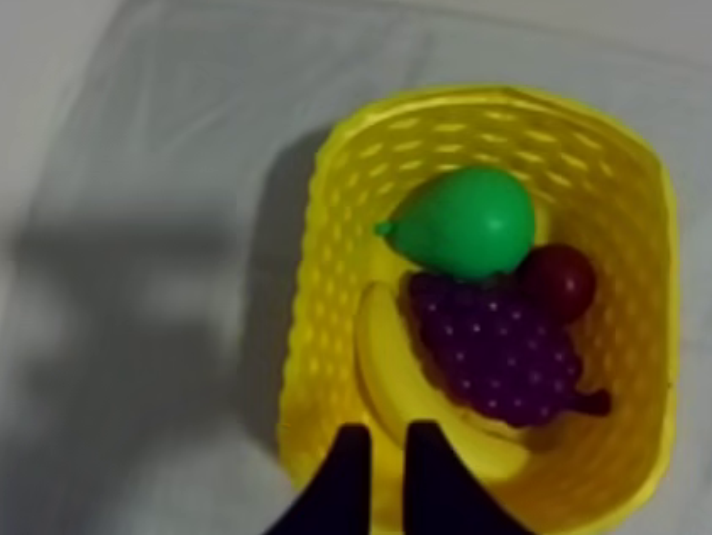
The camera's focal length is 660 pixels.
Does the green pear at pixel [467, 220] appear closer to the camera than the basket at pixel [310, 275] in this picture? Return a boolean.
false
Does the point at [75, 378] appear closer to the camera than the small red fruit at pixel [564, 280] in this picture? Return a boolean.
false
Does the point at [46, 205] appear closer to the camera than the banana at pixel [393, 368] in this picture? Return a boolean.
false
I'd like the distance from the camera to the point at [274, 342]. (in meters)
around 0.424 m
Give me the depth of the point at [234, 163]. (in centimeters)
around 45.8 cm
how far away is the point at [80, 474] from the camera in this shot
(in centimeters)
around 41.1 cm
